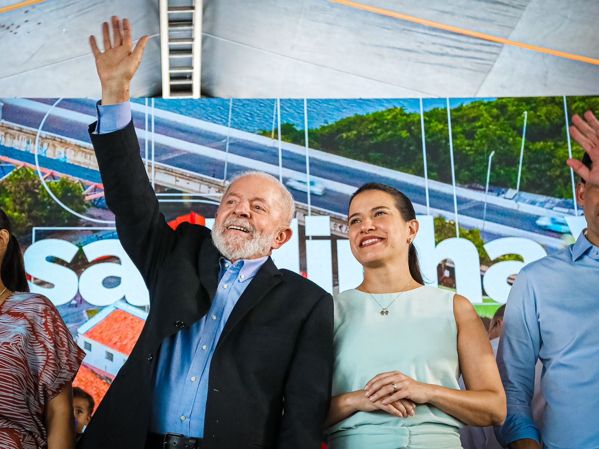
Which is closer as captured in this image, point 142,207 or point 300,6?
point 142,207

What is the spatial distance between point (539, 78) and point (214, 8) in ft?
9.41

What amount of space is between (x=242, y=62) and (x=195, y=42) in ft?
1.45

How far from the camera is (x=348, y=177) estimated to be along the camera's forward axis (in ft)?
16.4

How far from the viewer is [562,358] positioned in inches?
86.5

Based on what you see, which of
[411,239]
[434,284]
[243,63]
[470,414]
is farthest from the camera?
[243,63]

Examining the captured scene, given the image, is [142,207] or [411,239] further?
[411,239]

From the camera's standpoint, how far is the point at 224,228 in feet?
7.17

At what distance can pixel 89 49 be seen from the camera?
5421 mm

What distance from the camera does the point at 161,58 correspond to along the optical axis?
18.8 feet

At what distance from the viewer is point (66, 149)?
4901mm

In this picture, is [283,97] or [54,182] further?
[283,97]

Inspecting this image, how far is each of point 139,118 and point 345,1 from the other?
5.98ft

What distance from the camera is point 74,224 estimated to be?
4736 mm

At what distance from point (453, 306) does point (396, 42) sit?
363cm

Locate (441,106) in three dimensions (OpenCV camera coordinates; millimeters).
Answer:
(1131, -938, 5163)

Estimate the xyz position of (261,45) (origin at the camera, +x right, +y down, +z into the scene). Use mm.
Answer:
(-319, -1525, 5526)

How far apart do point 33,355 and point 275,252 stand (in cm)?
274

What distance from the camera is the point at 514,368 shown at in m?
2.33

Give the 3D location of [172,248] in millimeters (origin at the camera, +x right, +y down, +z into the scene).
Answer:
(-421, 80, 2150)

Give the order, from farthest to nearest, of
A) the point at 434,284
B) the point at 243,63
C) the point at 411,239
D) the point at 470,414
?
the point at 243,63 > the point at 434,284 > the point at 411,239 > the point at 470,414

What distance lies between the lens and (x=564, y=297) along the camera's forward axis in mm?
2285

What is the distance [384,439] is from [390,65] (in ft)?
13.9
